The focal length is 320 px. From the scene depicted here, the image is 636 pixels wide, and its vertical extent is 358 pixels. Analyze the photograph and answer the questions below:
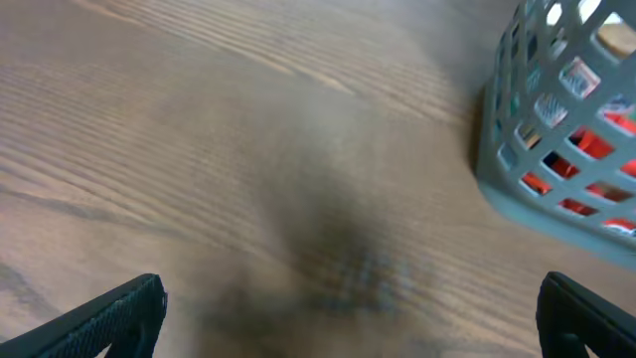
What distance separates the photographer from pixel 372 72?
33.6 centimetres

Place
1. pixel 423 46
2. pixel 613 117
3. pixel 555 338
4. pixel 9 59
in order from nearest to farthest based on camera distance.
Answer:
pixel 555 338 < pixel 613 117 < pixel 9 59 < pixel 423 46

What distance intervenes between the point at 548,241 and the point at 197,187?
0.901 feet

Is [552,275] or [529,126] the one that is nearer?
[552,275]

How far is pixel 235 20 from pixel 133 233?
0.250 meters

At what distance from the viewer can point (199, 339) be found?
7.05 inches

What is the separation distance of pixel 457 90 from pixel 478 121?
44mm

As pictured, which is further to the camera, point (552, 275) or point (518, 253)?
point (518, 253)

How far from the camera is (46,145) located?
0.227m

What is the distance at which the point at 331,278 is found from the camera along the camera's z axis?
211 millimetres

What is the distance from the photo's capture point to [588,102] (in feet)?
0.537

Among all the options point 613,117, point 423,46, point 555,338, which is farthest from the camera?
point 423,46

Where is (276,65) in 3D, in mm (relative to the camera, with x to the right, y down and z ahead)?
(-43, -112, 317)

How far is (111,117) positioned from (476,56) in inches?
15.30

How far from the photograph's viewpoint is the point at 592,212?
209 mm

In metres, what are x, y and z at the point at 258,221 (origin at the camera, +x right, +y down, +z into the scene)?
(-0.043, 0.029, 0.224)

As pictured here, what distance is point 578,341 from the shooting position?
78mm

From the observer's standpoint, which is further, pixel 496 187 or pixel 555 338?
pixel 496 187

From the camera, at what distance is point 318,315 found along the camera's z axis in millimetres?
197

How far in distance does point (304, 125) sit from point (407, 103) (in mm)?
110

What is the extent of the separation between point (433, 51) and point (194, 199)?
0.313 m

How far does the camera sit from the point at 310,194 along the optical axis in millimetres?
243

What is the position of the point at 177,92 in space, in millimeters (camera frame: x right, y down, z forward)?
(-123, -74, 275)
